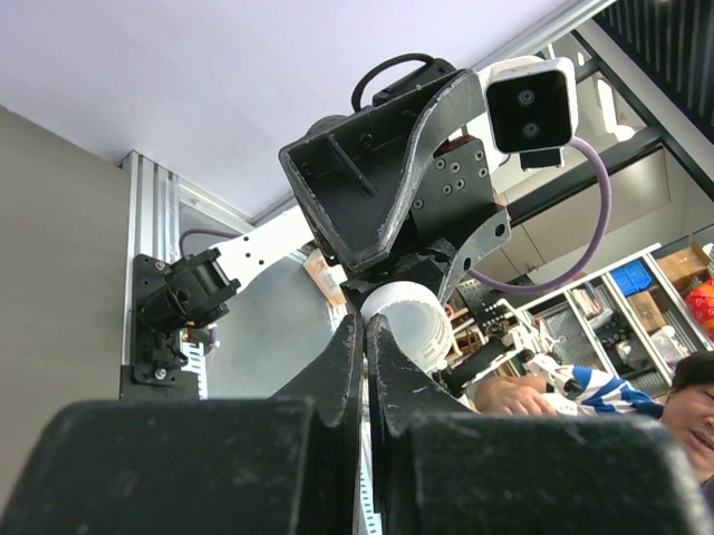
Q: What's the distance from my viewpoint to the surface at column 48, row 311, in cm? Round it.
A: It's 50 centimeters away.
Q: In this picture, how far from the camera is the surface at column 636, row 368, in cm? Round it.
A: The surface at column 636, row 368 sits about 309 centimeters away.
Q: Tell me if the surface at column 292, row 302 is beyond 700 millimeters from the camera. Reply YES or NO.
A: YES
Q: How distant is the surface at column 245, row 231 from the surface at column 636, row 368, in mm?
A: Approximately 3192 millimeters.
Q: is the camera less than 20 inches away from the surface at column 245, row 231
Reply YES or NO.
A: NO
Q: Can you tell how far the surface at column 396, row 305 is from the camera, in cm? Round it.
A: Its depth is about 18 centimeters.
